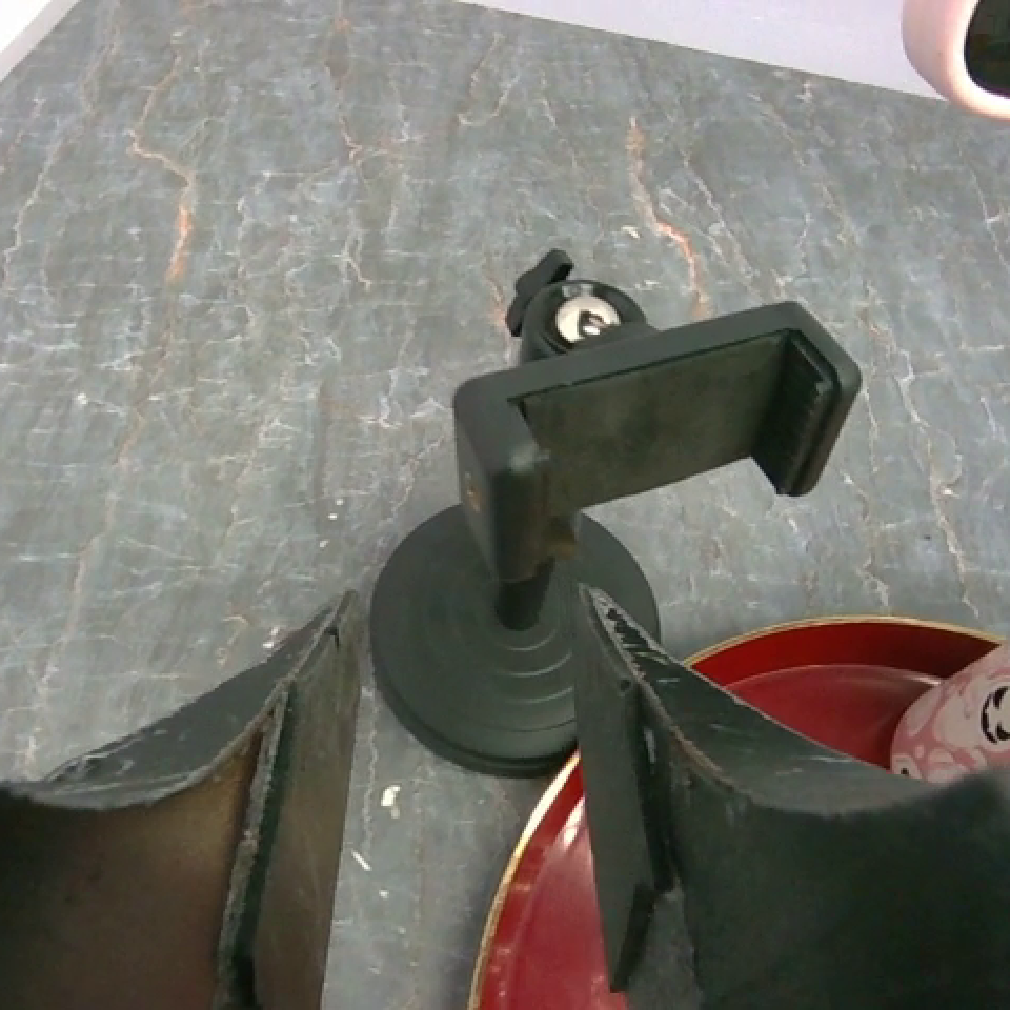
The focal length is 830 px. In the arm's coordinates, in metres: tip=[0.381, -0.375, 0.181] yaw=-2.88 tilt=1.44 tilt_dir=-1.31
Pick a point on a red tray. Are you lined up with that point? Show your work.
Red tray: pixel (840, 678)
Where the gripper would land, going straight down: (474, 812)
Error right in the picture ≈ 0.140 m
Error up in the picture ≈ 0.048 m
Picture right, in the arm's axes = (cos(yaw), sin(yaw)) = (cos(-2.88), sin(-2.88)) = (-0.966, -0.259)
Picture up, in the arm's axes = (-sin(yaw), cos(yaw)) = (0.259, -0.966)
Move = error right × picture right + error up × picture up = 0.140 × (-0.966, -0.259) + 0.048 × (0.259, -0.966) = (-0.123, -0.083) m
Goal = tip + move = (0.381, -0.375) + (-0.123, -0.083) = (0.258, -0.458) m
Length of the move = √((-0.123)² + (-0.083)²) = 0.148 m
Lined up (within 0.02 m)? 0.148 ≥ 0.02, so no
